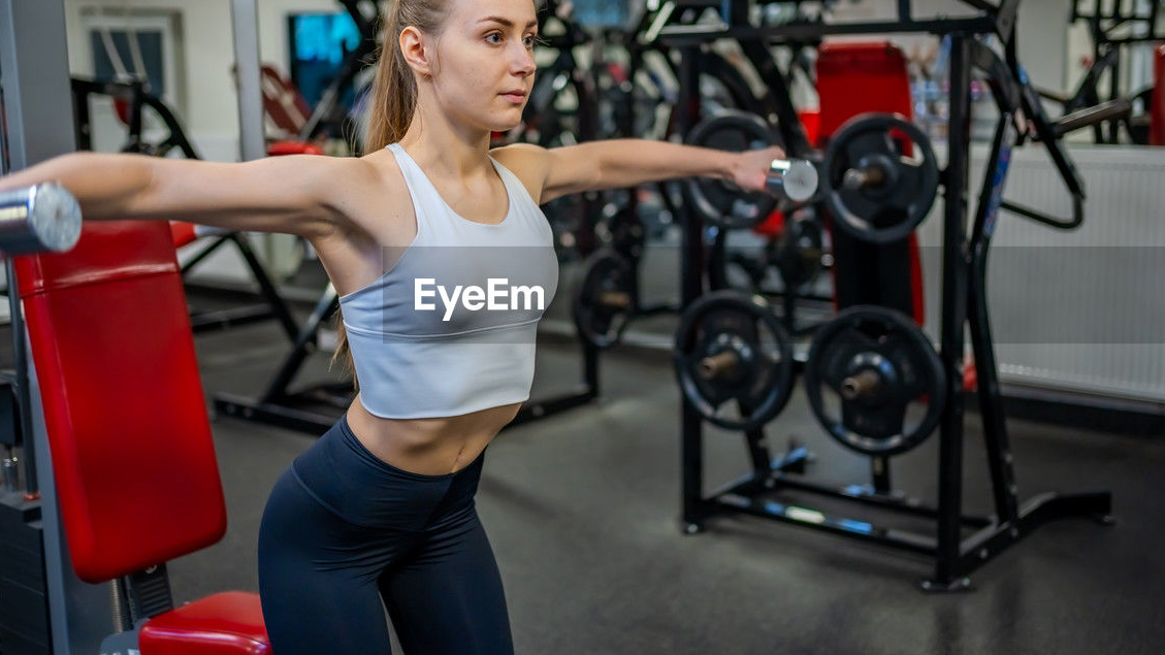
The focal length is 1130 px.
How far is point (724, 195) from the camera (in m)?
3.141
